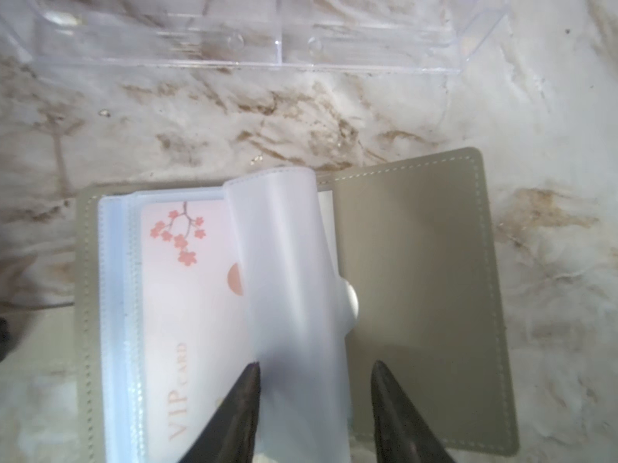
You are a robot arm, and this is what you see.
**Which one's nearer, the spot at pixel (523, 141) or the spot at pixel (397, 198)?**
Should be the spot at pixel (397, 198).

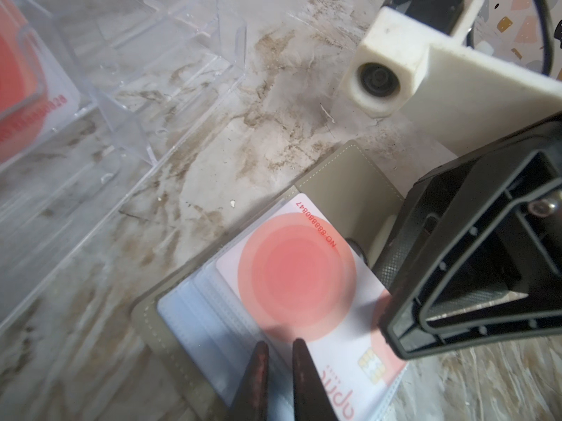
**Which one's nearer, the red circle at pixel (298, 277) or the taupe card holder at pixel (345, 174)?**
Should be the red circle.

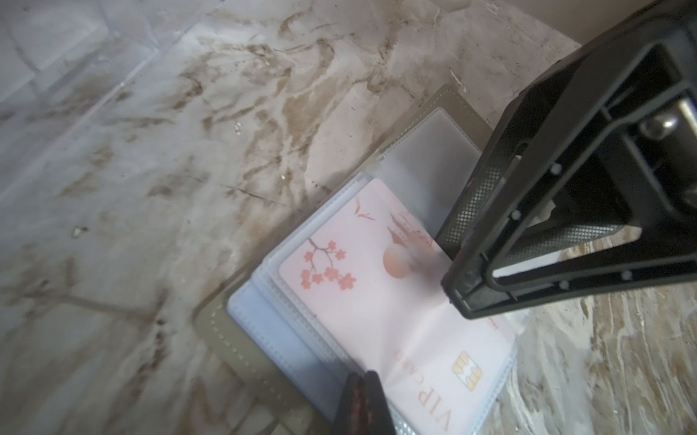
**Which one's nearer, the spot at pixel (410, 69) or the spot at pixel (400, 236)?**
Should be the spot at pixel (400, 236).

